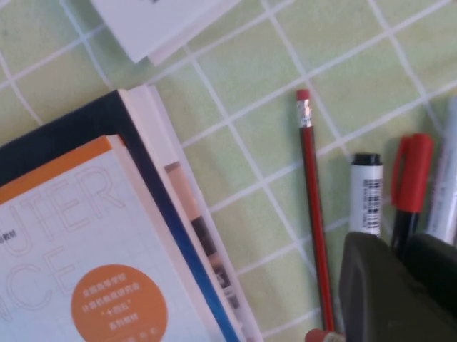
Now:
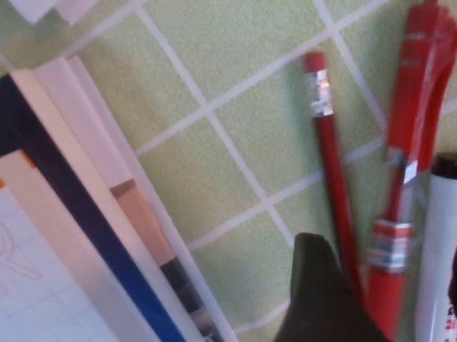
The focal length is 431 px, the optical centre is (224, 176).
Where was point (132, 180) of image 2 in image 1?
[178, 162]
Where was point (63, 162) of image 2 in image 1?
[141, 143]
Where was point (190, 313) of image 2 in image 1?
[207, 255]
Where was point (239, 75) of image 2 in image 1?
[249, 101]
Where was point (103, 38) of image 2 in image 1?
[170, 75]
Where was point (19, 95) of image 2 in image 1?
[122, 102]
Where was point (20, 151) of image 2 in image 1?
[117, 135]
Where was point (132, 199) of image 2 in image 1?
[176, 175]
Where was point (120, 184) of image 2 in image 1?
[170, 164]
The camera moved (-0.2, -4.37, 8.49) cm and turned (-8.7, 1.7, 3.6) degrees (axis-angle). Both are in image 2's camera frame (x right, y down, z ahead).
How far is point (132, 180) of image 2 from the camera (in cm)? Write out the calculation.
In image 1: (178, 162)
Lens distortion: small
Corrected for the turn = (178, 162) rotated by (8.7, -1.7, -3.6) degrees = (161, 99)
Disparity in y = 99 - 180 = -81 px
Pixels from centre = 99 - 176 = -77 px
Depth = (focal length × move down - pixels from centre × move ahead) / disparity = (431 × (-4.37) - (-77) × 8.49) / (-81) = (-1883.47 - (-653.73)) / (-81) = -1229.74 / (-81) = 15.2 cm
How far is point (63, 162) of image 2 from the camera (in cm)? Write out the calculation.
In image 1: (141, 143)
Lens distortion: small
Corrected for the turn = (141, 143) rotated by (8.7, -1.7, -3.6) degrees = (122, 81)
Disparity in y = 81 - 162 = -81 px
Pixels from centre = 81 - 176 = -95 px
Depth = (focal length × move down - pixels from centre × move ahead) / disparity = (431 × (-4.37) - (-95) × 8.49) / (-81) = (-1883.47 - (-806.55)) / (-81) = -1076.92 / (-81) = 13.3 cm
